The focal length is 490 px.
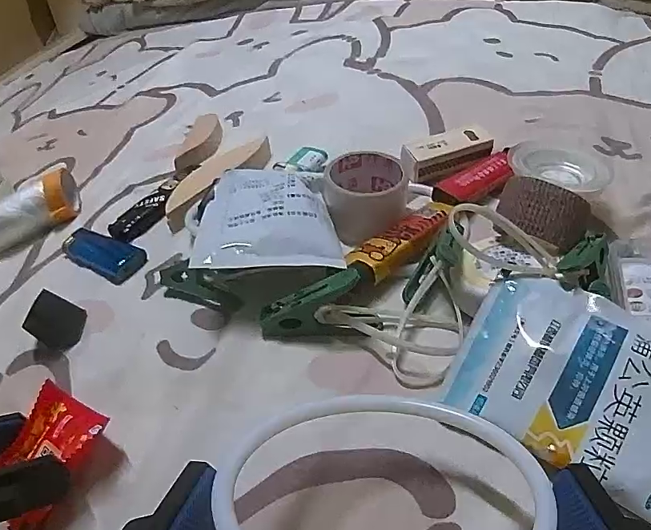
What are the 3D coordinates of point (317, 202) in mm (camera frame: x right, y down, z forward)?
(-4, -31, 244)

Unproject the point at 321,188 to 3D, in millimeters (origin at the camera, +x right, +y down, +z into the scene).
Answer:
(-2, -39, 252)

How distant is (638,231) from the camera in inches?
8.94

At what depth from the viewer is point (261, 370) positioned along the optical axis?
0.202m

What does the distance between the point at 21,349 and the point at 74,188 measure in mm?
173

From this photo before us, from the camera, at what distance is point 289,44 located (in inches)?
23.13

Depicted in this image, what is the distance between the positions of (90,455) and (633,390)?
0.214m

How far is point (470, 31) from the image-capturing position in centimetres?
51.4

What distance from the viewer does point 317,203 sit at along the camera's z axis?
0.243 m

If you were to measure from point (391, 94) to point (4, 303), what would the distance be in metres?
0.343

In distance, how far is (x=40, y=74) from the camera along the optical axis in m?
0.818

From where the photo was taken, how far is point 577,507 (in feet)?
0.274

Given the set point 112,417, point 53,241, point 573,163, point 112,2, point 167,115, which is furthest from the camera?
point 112,2

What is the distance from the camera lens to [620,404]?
136 millimetres

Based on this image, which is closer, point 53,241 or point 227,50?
point 53,241

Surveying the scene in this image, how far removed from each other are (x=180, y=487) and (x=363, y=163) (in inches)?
7.92

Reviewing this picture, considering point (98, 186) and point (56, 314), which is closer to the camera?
point (56, 314)
